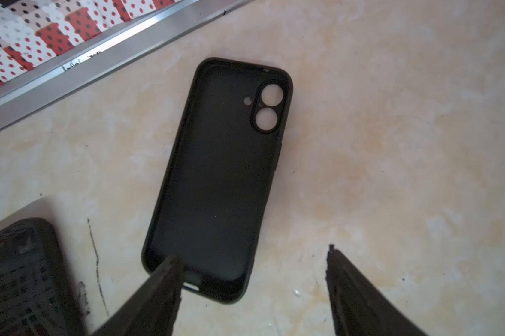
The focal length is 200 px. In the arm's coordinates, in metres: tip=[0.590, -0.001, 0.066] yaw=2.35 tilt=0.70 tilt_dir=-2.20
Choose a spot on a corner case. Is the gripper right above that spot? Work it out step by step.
Corner case: pixel (222, 177)
Going straight down, the gripper lands at: (260, 248)
Error right in the picture ≈ -0.028 m
Error up in the picture ≈ 0.044 m
Picture right, in the arm's axes = (cos(yaw), sin(yaw)) = (cos(2.35), sin(2.35)) = (-0.703, 0.711)
Picture up, in the arm's axes = (-sin(yaw), cos(yaw)) = (-0.711, -0.703)
Move = error right × picture right + error up × picture up = -0.028 × (-0.703, 0.711) + 0.044 × (-0.711, -0.703) = (-0.012, -0.051) m
Goal = tip + move = (0.590, -0.001) + (-0.012, -0.051) = (0.578, -0.052) m
Distance to move = √((-0.012)² + (-0.051)²) = 0.052 m
Lined up (within 0.02 m)? 0.052 ≥ 0.02, so no
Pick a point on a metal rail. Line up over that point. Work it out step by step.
Metal rail: pixel (87, 62)
Going straight down, the gripper lands at: (260, 248)
Error right in the picture ≈ -0.160 m
Error up in the picture ≈ 0.147 m
Picture right, in the arm's axes = (cos(yaw), sin(yaw)) = (cos(2.35), sin(2.35)) = (-0.703, 0.711)
Picture up, in the arm's axes = (-sin(yaw), cos(yaw)) = (-0.711, -0.703)
Move = error right × picture right + error up × picture up = -0.160 × (-0.703, 0.711) + 0.147 × (-0.711, -0.703) = (0.008, -0.217) m
Goal = tip + move = (0.590, -0.001) + (0.008, -0.217) = (0.598, -0.218) m
Distance to move = √(0.008² + (-0.217)²) = 0.217 m
Lined up to begin with (within 0.02 m)? 0.217 ≥ 0.02, so no
